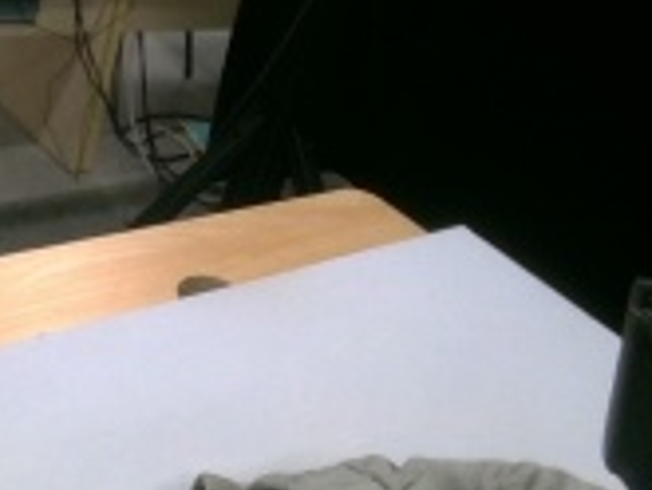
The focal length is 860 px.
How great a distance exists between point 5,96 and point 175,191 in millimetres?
616

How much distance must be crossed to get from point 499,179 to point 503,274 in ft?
2.951

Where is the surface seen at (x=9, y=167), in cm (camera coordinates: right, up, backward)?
(-66.7, 16.6, -173.7)

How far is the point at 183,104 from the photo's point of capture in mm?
2275

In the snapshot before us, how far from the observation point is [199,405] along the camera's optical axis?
45.2 centimetres

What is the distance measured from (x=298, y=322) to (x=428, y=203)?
1.163m

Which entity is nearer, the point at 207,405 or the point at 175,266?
the point at 207,405

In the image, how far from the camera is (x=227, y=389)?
472 millimetres

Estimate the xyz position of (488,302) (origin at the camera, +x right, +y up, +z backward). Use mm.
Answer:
(110, -41, -650)

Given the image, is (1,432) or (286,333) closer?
(1,432)

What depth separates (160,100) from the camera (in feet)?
7.361

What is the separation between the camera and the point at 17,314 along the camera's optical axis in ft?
1.600

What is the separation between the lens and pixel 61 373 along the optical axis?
0.434 m

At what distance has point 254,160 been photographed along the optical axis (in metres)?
1.675

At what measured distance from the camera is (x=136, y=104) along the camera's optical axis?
1989mm

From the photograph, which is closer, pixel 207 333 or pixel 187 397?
pixel 187 397

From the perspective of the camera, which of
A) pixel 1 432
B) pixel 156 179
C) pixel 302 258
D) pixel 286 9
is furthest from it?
pixel 156 179

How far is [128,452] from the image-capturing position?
16.01 inches

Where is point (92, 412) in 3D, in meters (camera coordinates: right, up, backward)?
(-0.117, -0.085, -0.419)

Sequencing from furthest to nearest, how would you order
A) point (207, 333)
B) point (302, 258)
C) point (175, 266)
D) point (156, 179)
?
point (156, 179) → point (302, 258) → point (175, 266) → point (207, 333)

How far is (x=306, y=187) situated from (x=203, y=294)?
1183 millimetres

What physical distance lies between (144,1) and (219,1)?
7.70 inches

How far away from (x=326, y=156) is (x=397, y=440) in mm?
1379
